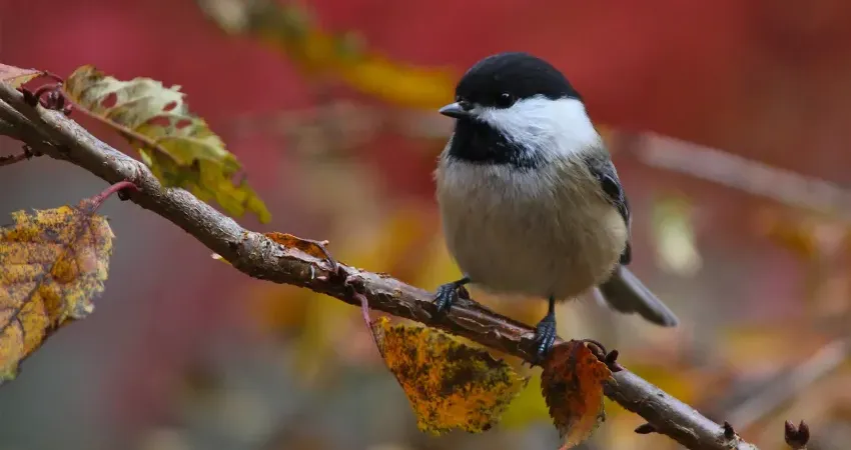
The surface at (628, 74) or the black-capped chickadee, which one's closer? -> black-capped chickadee
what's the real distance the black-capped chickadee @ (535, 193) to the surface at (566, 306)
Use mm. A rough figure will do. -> 56
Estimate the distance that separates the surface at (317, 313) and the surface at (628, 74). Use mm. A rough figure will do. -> 186
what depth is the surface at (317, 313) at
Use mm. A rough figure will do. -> 386
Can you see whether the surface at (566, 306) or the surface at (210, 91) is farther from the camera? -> surface at (210, 91)
